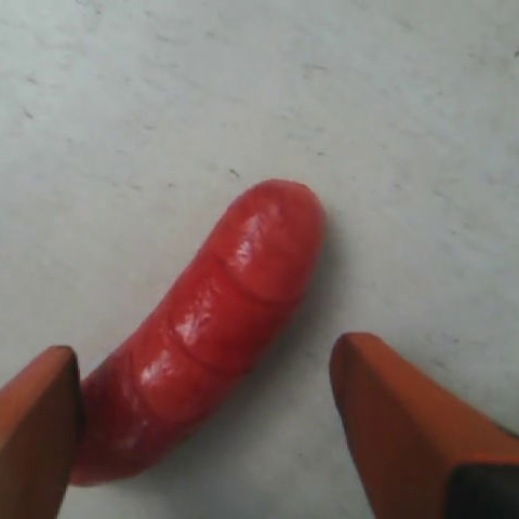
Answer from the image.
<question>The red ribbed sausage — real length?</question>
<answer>89 mm</answer>
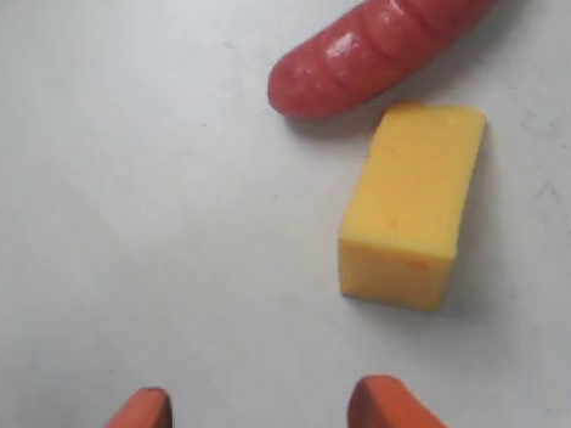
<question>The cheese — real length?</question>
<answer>67 mm</answer>
